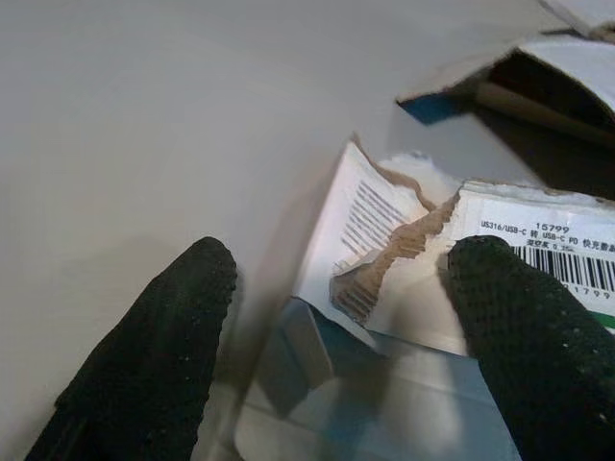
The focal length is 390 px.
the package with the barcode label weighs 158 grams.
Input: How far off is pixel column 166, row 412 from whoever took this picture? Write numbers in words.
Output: seven centimetres
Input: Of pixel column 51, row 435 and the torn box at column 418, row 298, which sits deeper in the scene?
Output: the torn box at column 418, row 298
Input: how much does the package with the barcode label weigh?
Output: it weighs 158 grams.
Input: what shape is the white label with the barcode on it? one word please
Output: rectangular
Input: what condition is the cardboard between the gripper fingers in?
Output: it's torn open, with ragged brown edges showing.
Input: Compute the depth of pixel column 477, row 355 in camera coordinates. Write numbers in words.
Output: nine centimetres
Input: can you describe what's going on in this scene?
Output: two dark, textured gripper fingers are reaching down around a ripped white and blue cardboard package with a barcode label. it's lying on a plain greyish surface. another piece of opened cardboard packaging sits at the upper right.
